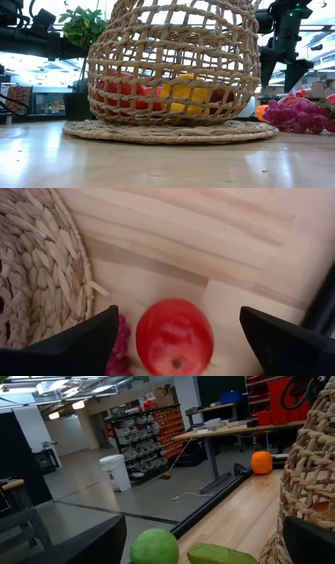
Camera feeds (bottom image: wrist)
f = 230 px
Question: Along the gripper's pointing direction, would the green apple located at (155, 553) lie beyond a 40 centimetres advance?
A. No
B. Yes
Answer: A. No

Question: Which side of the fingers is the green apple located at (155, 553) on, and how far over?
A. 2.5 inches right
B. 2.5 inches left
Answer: B. 2.5 inches left

